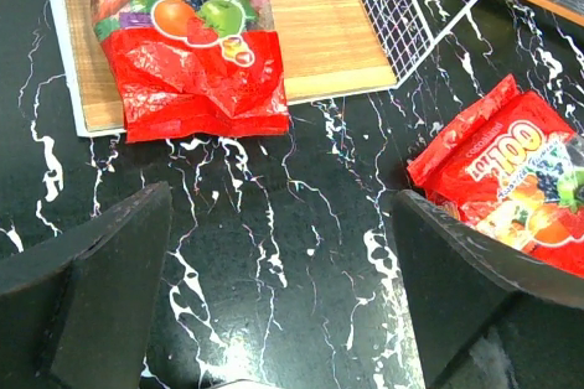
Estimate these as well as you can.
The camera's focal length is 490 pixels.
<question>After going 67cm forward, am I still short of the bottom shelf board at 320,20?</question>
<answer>no</answer>
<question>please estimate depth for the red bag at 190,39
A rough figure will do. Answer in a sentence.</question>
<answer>The image puts the red bag at 190,39 at a depth of 37cm.</answer>
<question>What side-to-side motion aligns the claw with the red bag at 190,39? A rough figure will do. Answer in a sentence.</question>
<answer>The horizontal offset in the image from the tool tip to the red bag at 190,39 is 8cm to the left.</answer>
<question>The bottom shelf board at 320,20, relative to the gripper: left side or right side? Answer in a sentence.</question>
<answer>From the hand's current position, the bottom shelf board at 320,20 is to the right.</answer>
